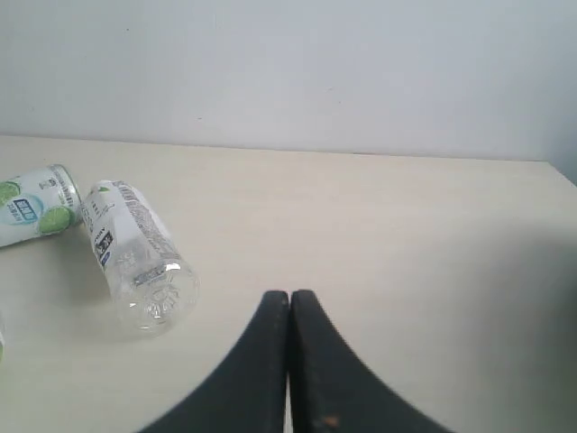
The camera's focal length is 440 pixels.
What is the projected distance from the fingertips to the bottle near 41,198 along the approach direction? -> Along the tool axis, the bottle near 41,198 sits beyond the tool tip by 32.5 cm.
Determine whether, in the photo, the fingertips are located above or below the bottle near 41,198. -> The fingertips appear below the bottle near 41,198 in the photo.
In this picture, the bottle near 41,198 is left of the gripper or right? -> Compared with the jaws, the bottle near 41,198 is off to the left.
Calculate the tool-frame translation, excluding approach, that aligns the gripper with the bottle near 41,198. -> The alignment correction needed for the bottle near 41,198 in gripper coordinates is 24.4 cm to the left and 8.5 cm down.
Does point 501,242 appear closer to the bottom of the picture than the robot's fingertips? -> No.
